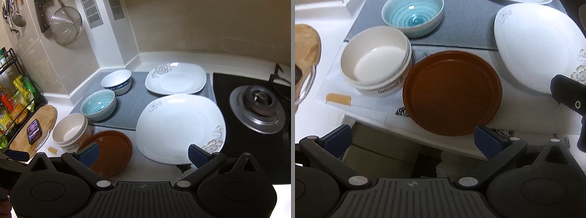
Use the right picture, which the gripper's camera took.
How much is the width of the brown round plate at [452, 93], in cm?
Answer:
14.6 cm
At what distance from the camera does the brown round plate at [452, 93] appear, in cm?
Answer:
27.5 cm
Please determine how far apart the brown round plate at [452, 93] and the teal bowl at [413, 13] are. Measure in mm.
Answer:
202 mm
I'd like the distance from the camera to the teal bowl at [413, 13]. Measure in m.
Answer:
0.379 m
